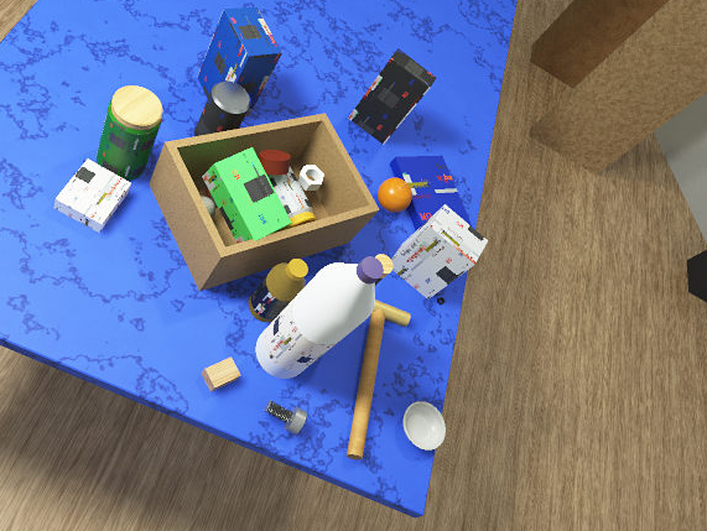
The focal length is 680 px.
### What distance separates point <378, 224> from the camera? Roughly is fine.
about 1.27 meters

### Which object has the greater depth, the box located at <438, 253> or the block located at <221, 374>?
the box

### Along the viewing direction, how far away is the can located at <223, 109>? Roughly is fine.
about 1.08 meters

